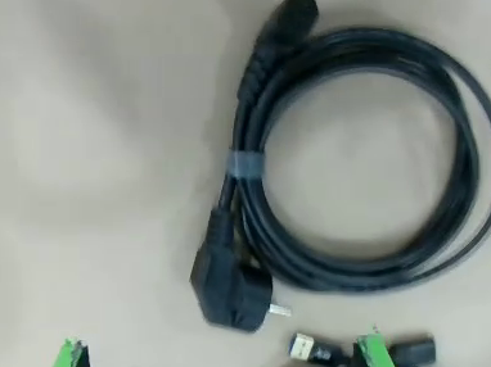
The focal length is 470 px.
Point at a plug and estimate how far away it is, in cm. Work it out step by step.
Position in the image: (233, 290)
Opposite edges: (205, 232), (254, 330)
Size in the image = sqrt((254 - 205)**2 + (330 - 232)**2) = 110 px
Real size ~ 5.8 cm
Distance from the camera = focal length * real size / size in the image = 470 * 5.8 / 110 = 24.8 cm
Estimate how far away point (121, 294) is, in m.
0.26
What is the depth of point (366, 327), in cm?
28.0
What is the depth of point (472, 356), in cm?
29.8
